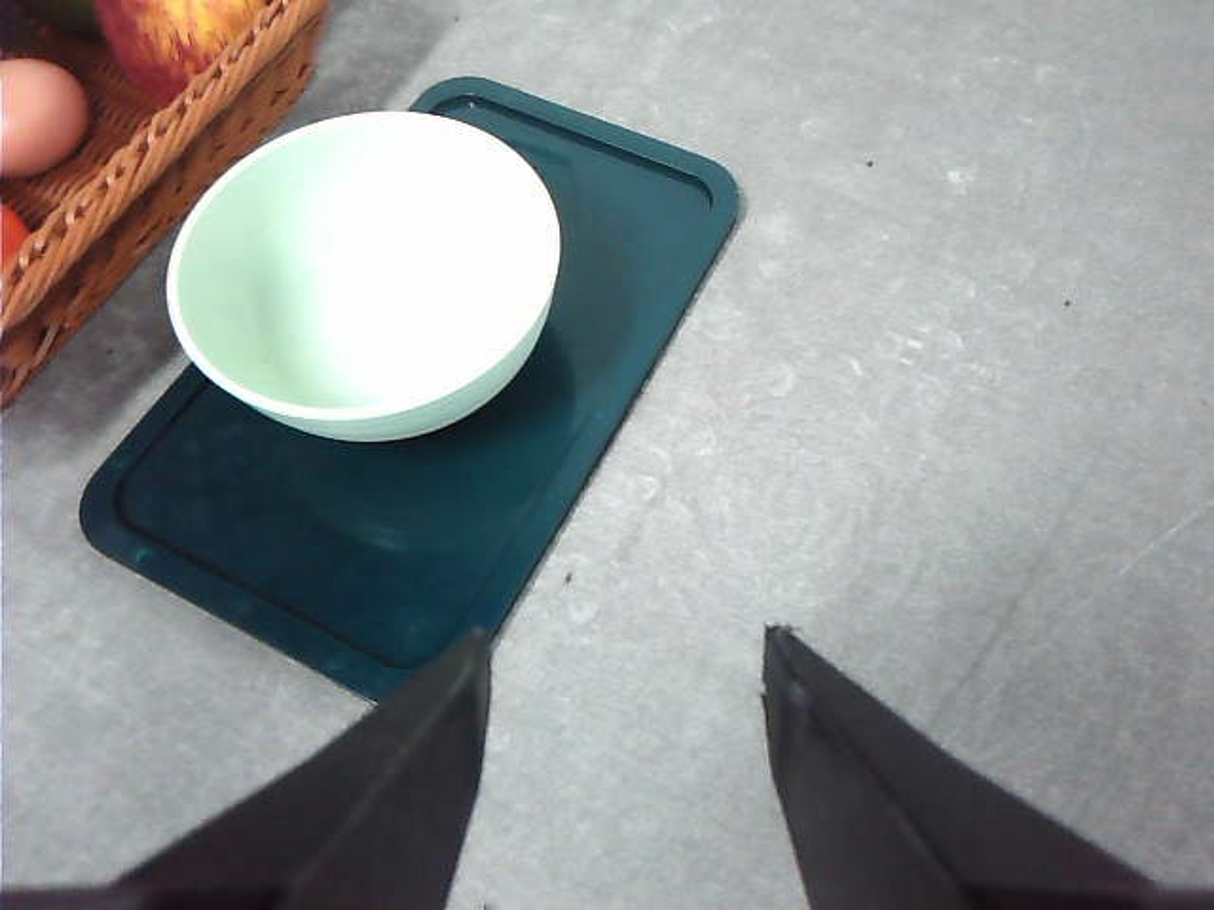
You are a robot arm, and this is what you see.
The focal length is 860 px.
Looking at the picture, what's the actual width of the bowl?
5.1 inches

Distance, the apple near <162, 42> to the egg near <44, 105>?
2.3 inches

